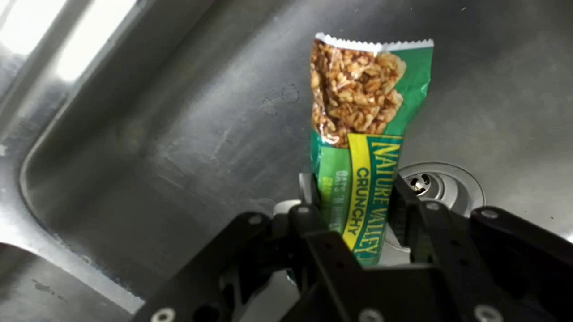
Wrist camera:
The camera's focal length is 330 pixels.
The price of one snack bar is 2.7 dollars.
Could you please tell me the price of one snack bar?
2.7 dollars
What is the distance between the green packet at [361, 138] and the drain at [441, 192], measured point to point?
26.3 centimeters
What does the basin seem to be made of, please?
Metal, likely stainless steel
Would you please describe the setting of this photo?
The photo looks down into a sink.
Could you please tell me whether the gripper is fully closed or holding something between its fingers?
The gripper is partly closed, with a granola bar packet between its fingers.
